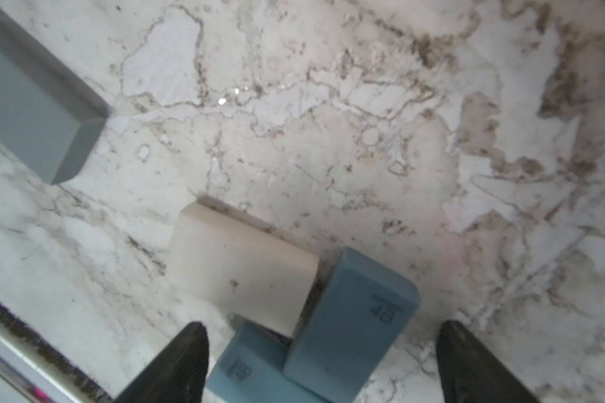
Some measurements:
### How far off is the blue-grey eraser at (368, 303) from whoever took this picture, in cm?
about 8.9 centimeters

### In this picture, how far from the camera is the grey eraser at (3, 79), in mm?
about 89 millimeters

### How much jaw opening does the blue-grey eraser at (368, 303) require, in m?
about 0.025 meters

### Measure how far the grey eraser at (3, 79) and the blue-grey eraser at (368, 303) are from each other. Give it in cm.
about 12.2 centimeters

